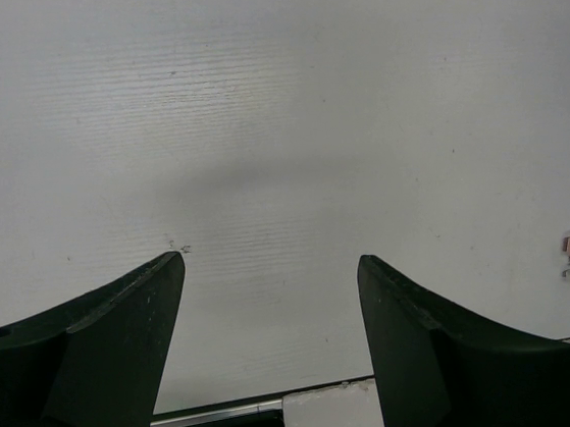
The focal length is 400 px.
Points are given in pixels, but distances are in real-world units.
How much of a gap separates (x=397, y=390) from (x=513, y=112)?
0.313 m

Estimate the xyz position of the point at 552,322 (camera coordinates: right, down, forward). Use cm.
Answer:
(25.7, 10.5, 37.9)

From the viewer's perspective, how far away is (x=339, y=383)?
1.152 ft

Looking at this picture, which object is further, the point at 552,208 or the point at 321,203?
the point at 552,208

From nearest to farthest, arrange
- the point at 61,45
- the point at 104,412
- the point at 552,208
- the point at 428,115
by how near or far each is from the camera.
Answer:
the point at 104,412, the point at 61,45, the point at 428,115, the point at 552,208

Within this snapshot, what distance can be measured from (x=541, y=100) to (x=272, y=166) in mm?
238

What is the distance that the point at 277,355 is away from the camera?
0.334 metres

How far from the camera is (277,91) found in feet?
0.975

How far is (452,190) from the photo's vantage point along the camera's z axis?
0.336 meters

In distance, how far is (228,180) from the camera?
11.89 inches

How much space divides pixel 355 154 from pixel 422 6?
0.124 meters

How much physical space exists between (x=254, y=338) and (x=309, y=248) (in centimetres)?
8.8

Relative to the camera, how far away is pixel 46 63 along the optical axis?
26.8 cm

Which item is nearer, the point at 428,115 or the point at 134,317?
the point at 134,317

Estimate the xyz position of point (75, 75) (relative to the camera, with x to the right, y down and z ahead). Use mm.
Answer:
(-144, -95, 272)

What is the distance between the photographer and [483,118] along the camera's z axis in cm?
33.0

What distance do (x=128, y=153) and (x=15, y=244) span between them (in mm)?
104

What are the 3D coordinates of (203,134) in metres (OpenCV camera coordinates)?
(-0.060, -0.058, 0.293)

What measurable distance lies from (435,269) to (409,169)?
0.302 feet

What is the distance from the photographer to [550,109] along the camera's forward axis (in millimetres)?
339

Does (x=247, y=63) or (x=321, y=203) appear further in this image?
(x=321, y=203)

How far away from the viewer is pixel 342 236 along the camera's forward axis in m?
0.326

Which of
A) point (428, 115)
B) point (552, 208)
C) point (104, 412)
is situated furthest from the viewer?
point (552, 208)
